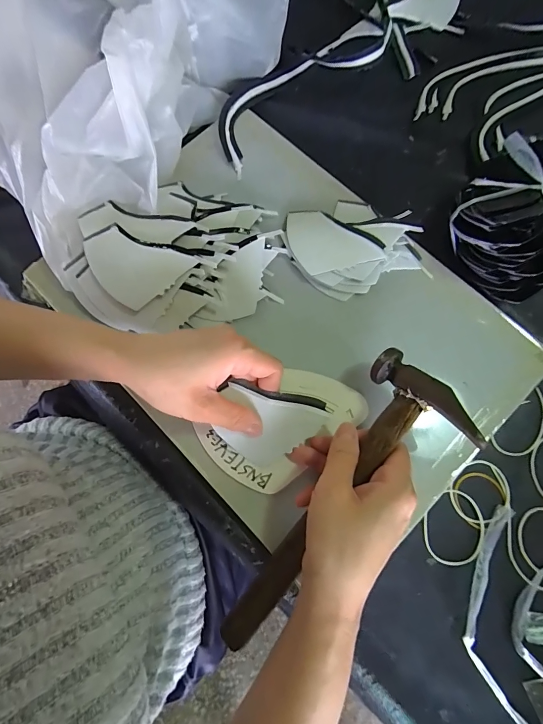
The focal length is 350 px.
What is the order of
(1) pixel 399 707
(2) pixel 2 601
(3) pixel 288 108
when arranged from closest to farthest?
(2) pixel 2 601
(1) pixel 399 707
(3) pixel 288 108

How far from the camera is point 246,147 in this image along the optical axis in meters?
0.364

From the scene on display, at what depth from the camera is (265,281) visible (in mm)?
317

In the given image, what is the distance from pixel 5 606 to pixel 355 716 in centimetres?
108.7

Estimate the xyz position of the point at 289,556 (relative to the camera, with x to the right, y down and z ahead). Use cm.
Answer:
(1.3, 14.3, 25.0)

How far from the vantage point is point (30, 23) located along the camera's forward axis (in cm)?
26.8

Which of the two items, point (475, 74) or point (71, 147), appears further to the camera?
point (475, 74)

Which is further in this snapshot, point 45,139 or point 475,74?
point 475,74

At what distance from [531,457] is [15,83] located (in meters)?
0.523

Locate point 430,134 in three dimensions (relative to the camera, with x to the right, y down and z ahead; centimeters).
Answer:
(17.4, -24.8, 38.5)

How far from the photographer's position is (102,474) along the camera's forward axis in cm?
28.6

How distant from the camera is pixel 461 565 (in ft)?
0.910

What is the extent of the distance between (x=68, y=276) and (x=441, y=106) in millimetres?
429

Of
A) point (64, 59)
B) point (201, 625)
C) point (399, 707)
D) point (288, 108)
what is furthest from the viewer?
point (288, 108)

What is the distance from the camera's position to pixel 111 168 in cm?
29.2

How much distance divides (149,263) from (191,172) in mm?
131

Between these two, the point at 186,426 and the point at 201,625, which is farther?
the point at 201,625

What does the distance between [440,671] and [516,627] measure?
2.64 inches

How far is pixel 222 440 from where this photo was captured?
0.934 ft

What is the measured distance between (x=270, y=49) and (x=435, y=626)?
550 millimetres

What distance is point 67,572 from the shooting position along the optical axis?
16.5cm

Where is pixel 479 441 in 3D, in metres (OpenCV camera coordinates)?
(0.132, 0.050, 0.219)

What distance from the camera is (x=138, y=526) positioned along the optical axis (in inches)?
10.72
